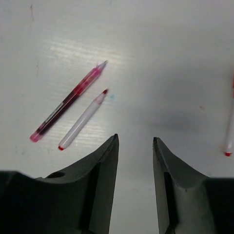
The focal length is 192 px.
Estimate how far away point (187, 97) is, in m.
0.22
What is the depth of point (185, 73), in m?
0.21
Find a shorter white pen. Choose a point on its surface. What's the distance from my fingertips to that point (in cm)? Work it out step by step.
Where the fingertips would meet: at (136, 140), depth: about 14.9 cm
Shorter white pen: at (82, 120), depth: about 22.1 cm
Forward = object depth - fingertip depth = 22.1 - 14.9 = 7.2 cm
Right of the fingertips: about -6.5 cm
Down from the fingertips: about -1.5 cm
Distance = sqrt(forward^2 + right^2 + down^2) = sqrt(7.2^2 + (-6.5)^2 + (-1.5)^2) = 9.8 cm
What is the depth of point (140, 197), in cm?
24.8
